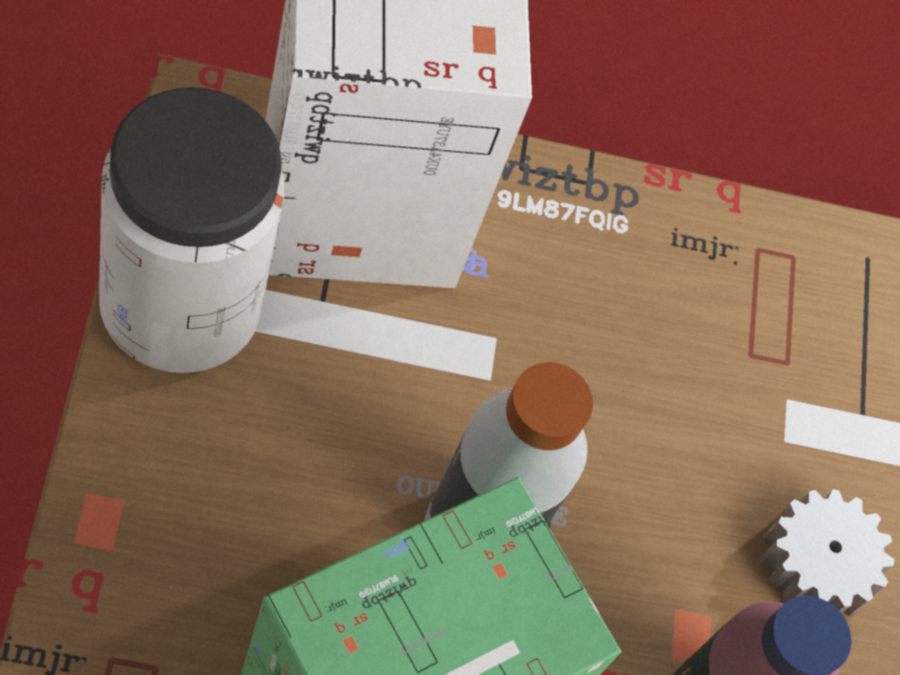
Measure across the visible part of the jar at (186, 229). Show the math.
True span ≈ 6.9 cm
Edges: (101, 228), (276, 232)
Span in pixels = √((276 − 101)² + (232 − 228)²) = 175 px
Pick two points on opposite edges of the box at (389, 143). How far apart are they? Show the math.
True span ≈ 9.3 cm
Edges: (278, 143), (512, 143)
Span in pixels = 512 − 278 = 234 px
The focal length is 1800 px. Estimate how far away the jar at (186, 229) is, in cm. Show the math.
Distance from the camera = focal length × true span / span in pixels = 1800 × 6.9 / 175 = 71.0 cm
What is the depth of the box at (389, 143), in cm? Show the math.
Distance from the camera = focal length × true span / span in pixels = 1800 × 9.3 / 234 = 71.5 cm
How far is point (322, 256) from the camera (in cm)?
80.2
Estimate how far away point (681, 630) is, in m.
0.779
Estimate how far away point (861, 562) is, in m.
0.784
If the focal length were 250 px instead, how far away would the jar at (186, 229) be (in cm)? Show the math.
Distance from the camera = focal length × true span / span in pixels = 250 × 6.9 / 175 = 9.9 cm
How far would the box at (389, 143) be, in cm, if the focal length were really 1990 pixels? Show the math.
Distance from the camera = focal length × true span / span in pixels = 1990 × 9.3 / 234 = 79.1 cm
